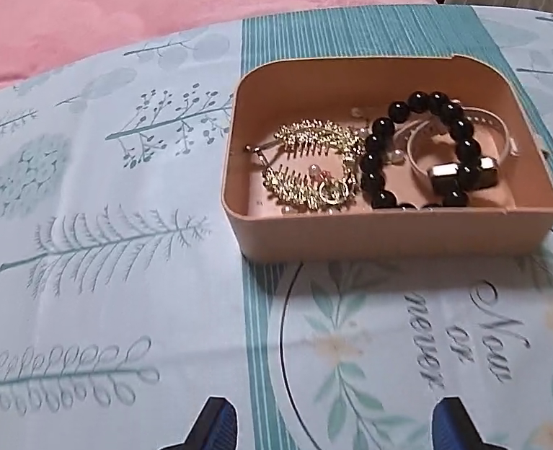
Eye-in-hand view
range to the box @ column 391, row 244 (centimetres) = 23.1
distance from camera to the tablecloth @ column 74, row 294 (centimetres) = 25.8
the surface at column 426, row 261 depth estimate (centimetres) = 24.2
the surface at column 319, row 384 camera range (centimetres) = 21.1
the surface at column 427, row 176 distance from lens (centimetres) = 25.7
